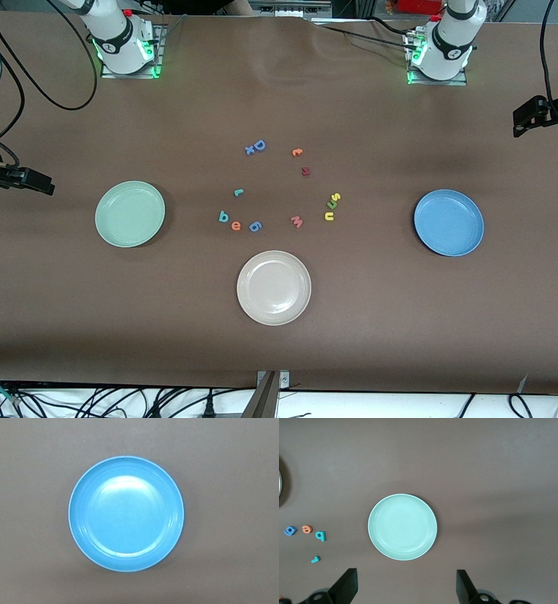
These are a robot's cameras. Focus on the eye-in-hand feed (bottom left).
I need the width of the blue plate at x=126, y=514. Use centimeters. Just the number.
19.9
From this vantage point, how far off is the blue plate at x=126, y=514? Use centimeters. Just the number.
56.5
